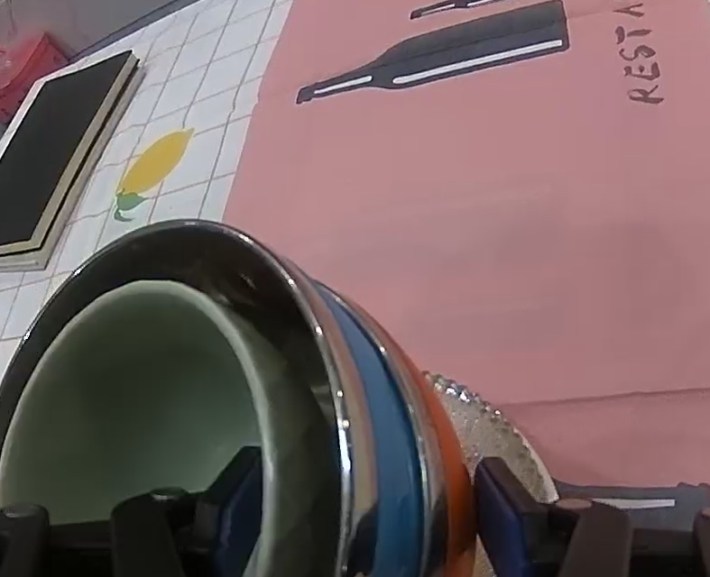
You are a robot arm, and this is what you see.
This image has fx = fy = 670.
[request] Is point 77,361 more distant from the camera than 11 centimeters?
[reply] Yes.
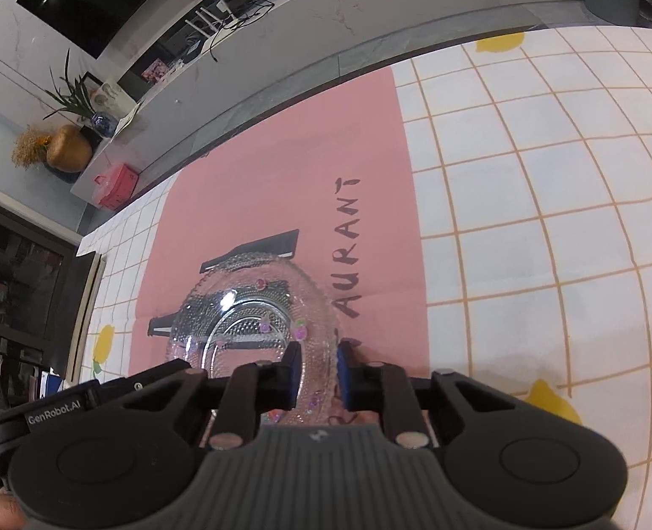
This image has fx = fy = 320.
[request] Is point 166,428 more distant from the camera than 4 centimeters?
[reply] Yes.
